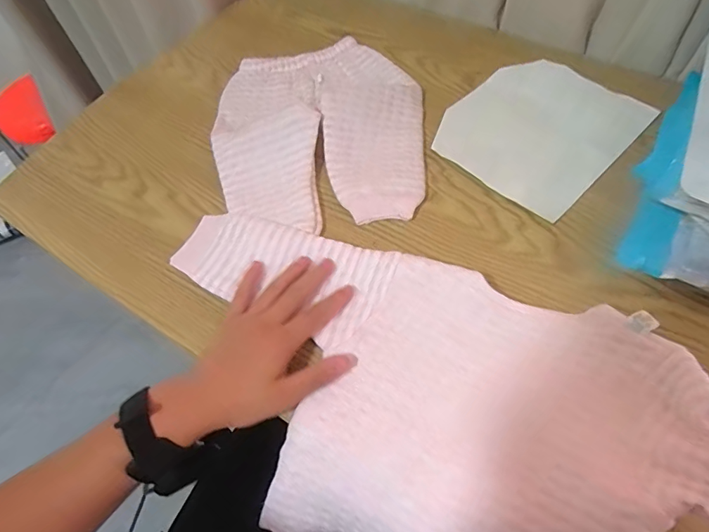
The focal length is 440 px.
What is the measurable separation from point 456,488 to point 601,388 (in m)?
0.130

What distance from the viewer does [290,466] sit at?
0.358m

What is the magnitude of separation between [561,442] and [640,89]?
0.485m

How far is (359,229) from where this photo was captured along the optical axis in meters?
0.461

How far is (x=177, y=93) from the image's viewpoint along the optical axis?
1.969ft

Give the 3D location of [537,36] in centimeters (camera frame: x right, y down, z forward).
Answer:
(26.2, -32.9, 63.8)

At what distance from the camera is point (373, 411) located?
1.180 feet

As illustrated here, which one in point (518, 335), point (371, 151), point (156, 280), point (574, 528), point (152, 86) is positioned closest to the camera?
point (574, 528)

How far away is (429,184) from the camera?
0.488 metres

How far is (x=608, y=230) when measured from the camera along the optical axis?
445 millimetres

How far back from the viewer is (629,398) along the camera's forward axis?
31.9 cm

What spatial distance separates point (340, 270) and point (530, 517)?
0.815 feet

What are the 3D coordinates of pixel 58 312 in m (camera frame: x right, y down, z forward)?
(-0.834, 0.130, 1.248)

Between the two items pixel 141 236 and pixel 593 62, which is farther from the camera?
pixel 593 62

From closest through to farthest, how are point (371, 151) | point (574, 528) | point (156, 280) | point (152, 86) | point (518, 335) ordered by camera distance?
point (574, 528)
point (518, 335)
point (156, 280)
point (371, 151)
point (152, 86)

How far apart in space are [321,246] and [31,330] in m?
1.228

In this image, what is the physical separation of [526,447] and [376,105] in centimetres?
39.0

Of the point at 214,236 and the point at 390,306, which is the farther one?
the point at 214,236

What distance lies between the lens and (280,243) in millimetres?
439

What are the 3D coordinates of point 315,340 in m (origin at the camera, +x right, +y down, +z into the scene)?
(-0.034, 0.065, 0.388)

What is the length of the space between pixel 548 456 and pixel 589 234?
0.232 meters

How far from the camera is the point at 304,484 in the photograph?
13.98 inches

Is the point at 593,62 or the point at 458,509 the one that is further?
the point at 593,62
